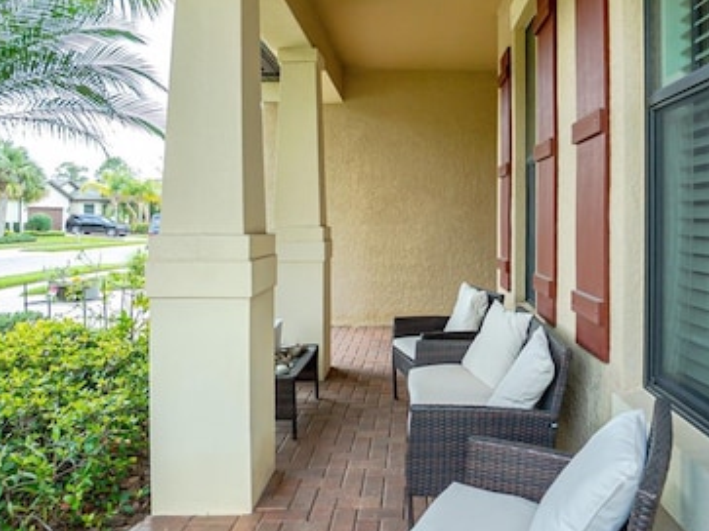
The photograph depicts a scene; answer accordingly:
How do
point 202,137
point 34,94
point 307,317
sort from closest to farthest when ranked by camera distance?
point 202,137 → point 34,94 → point 307,317

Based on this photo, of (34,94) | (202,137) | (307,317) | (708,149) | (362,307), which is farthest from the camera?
(362,307)

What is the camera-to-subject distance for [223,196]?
107 inches

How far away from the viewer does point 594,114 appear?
7.03ft

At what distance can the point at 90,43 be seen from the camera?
405 centimetres

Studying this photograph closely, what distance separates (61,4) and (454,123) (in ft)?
14.6

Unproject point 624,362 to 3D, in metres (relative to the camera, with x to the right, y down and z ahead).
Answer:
(0.95, 0.34, 2.03)

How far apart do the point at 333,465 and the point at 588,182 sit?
2.05m

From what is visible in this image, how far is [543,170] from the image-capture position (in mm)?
3135

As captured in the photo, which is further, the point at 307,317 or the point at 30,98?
the point at 307,317

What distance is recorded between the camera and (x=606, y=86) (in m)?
2.07

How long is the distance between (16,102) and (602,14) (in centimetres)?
357

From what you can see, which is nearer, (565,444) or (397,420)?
(565,444)

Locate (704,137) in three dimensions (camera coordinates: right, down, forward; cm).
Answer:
(102, -37, 161)

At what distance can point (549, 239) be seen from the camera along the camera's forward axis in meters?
3.02

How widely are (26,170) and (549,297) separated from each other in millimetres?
13245

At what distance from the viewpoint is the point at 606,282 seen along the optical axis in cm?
213

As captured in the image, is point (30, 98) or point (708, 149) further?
point (30, 98)

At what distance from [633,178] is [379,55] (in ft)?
15.8

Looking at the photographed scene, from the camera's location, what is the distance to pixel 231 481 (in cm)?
283

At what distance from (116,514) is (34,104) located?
262 centimetres

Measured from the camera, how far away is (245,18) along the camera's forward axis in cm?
269

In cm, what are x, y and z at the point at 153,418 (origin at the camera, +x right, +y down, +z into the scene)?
(-89, 68, 285)
